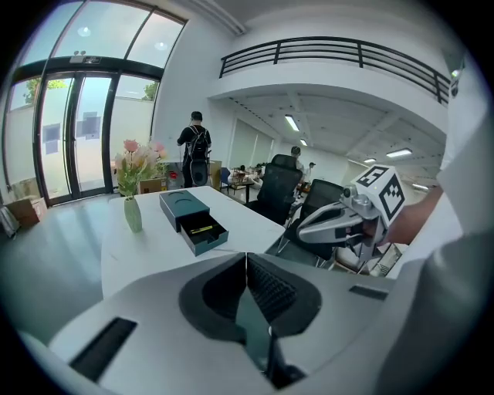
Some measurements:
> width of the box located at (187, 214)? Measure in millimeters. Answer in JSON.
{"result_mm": 155}
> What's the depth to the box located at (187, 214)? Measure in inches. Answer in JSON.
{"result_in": 16.0}
